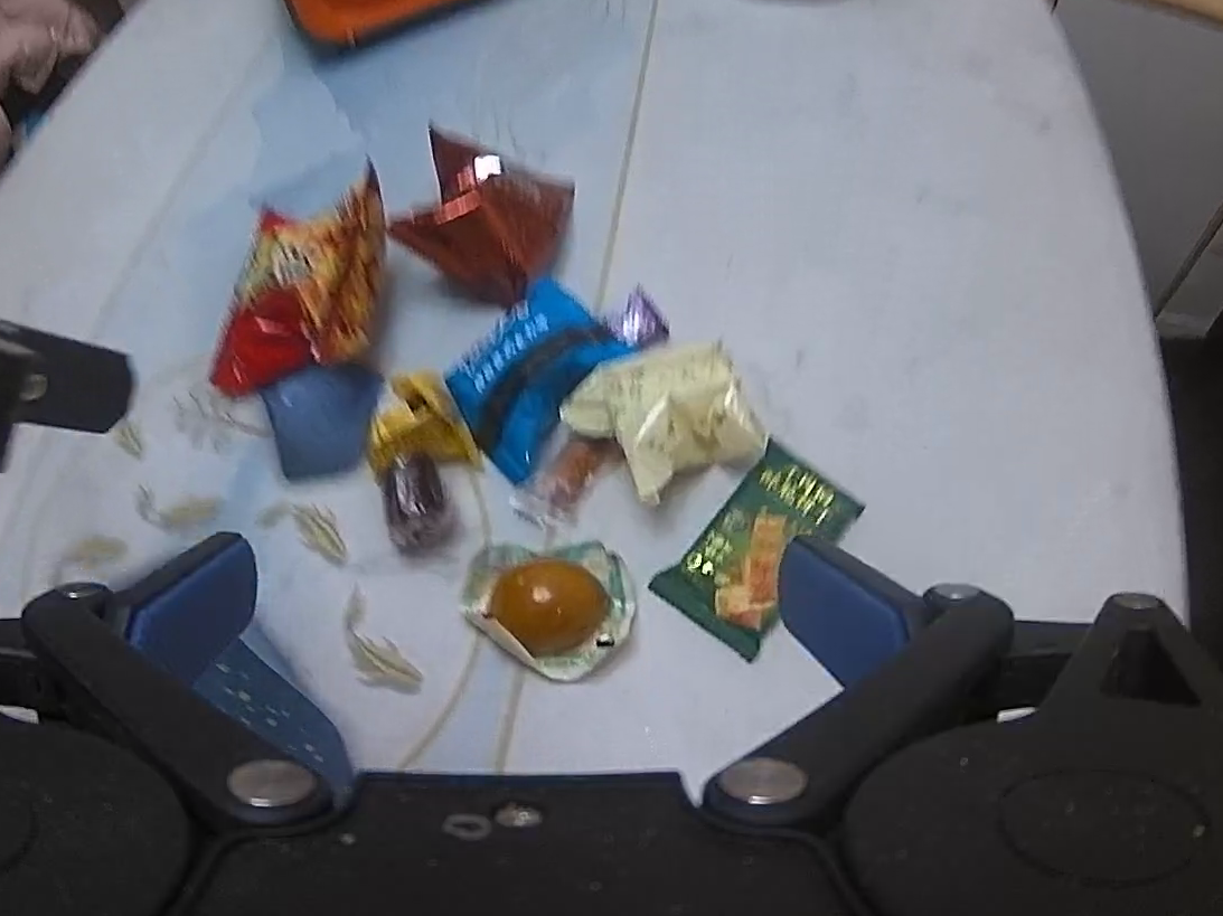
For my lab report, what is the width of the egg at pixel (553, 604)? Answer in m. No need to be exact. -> 0.04 metres
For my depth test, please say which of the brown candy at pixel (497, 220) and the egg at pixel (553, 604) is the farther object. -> the brown candy
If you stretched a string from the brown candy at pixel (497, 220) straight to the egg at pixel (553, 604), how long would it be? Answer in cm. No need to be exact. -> 18 centimetres
